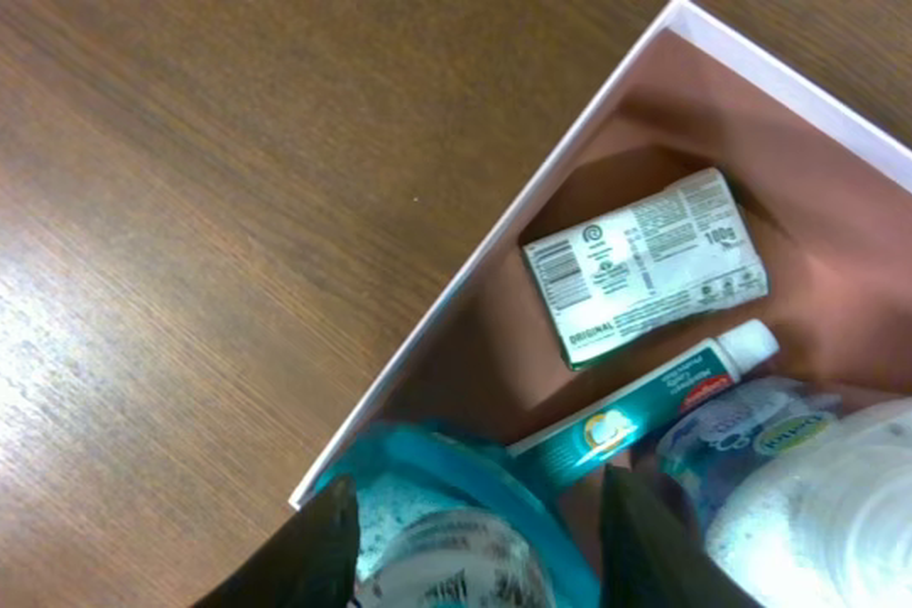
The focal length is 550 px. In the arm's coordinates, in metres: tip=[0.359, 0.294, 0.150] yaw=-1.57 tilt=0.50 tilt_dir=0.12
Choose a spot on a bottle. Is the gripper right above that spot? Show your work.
Bottle: pixel (848, 504)
Spot straight below the gripper: (484, 400)
Gap right in the picture ≈ 0.087 m
Gap up in the picture ≈ -0.009 m
Picture right, in the arm's axes = (cos(yaw), sin(yaw)) = (cos(-1.57), sin(-1.57)) = (0.001, -1.000)
Picture up, in the arm's axes = (-sin(yaw), cos(yaw)) = (1.000, 0.001)
Move = gap right × picture right + gap up × picture up = 0.087 × (0.001, -1.000) + (-0.009) × (1.000, 0.001) = (-0.009, -0.087) m
Goal = tip + move = (0.359, 0.294) + (-0.009, -0.087) = (0.350, 0.207) m
Distance to move = √((-0.009)² + (-0.087)²) = 0.087 m
Lined up (within 0.02 m)? 0.087 ≥ 0.02, so no
